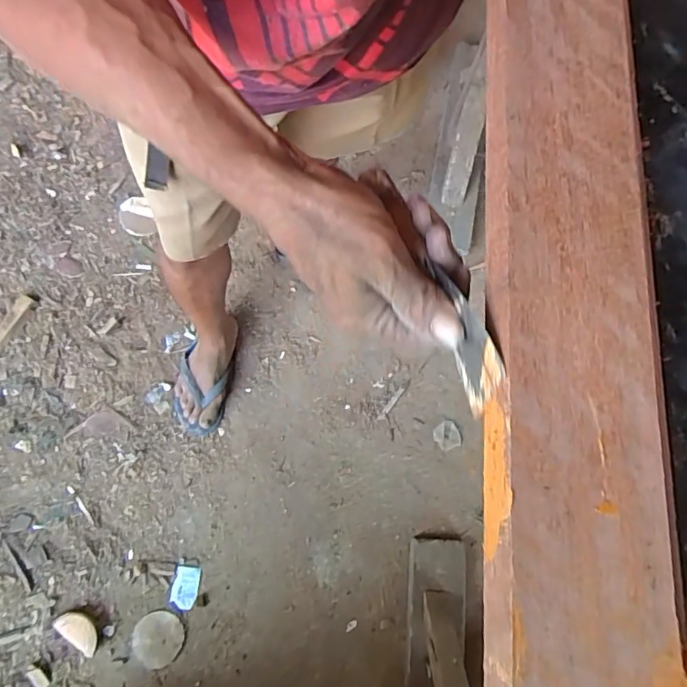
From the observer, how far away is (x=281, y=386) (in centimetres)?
114.7

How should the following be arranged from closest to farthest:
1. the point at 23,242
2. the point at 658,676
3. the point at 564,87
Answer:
the point at 658,676 < the point at 564,87 < the point at 23,242

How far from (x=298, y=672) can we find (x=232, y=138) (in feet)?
3.40

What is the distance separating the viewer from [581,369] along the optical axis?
0.782ft

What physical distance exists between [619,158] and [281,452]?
3.072ft

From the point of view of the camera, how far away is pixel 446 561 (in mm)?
1045

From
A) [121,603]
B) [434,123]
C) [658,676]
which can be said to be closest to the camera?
[658,676]

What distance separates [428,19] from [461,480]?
0.87 meters

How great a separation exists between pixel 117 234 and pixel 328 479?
705 mm

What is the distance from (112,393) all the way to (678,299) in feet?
3.44

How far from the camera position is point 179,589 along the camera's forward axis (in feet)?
3.38

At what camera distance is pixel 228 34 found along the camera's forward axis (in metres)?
0.41

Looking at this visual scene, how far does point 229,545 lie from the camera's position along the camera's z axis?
1055 millimetres

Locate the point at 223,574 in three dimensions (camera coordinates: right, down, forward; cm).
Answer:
(-23.8, 45.9, 104.0)

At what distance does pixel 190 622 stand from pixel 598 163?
41.97 inches

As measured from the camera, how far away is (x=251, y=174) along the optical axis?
0.923ft

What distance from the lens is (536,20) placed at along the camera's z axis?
29.7 centimetres

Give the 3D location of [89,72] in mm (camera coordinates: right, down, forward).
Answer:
(-145, -155, 305)

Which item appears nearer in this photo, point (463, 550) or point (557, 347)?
point (557, 347)

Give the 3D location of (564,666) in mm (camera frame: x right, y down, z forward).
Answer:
(87, 127, 204)

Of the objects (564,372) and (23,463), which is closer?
(564,372)

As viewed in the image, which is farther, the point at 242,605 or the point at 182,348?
the point at 182,348

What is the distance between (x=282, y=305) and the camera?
3.897 ft
